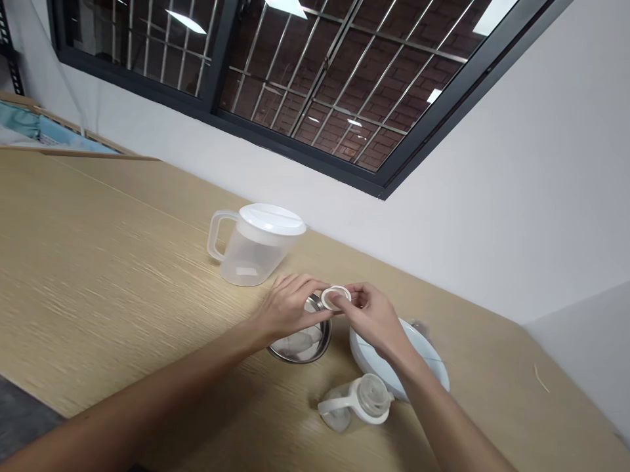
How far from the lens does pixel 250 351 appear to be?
0.834 ft

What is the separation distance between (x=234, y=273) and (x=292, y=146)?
0.669 meters

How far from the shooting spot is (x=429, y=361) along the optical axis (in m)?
0.403

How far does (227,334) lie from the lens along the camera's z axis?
0.910 ft

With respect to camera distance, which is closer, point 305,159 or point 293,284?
point 293,284

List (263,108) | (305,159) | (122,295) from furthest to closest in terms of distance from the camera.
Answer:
1. (263,108)
2. (305,159)
3. (122,295)

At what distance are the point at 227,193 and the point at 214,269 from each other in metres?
0.558

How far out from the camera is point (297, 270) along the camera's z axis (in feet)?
1.961

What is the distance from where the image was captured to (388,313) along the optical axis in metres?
0.278

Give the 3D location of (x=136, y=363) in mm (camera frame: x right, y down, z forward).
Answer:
(-235, 222, 256)

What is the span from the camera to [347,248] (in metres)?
0.814

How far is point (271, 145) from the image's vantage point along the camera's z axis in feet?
2.607

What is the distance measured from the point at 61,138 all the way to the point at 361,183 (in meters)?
1.515

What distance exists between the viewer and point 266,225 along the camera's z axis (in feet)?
1.181

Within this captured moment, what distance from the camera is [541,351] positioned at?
29.26 inches

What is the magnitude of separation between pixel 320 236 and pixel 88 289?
2.128ft

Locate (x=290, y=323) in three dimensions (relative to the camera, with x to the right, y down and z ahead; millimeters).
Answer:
(-34, 154, 272)

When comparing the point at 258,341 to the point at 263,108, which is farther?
the point at 263,108

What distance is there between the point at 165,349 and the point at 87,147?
4.569ft

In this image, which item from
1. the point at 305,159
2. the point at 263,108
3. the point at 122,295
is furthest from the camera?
the point at 263,108

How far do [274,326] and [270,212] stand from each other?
0.812ft

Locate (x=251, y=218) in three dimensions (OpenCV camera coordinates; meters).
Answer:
(-0.114, -0.042, 0.354)
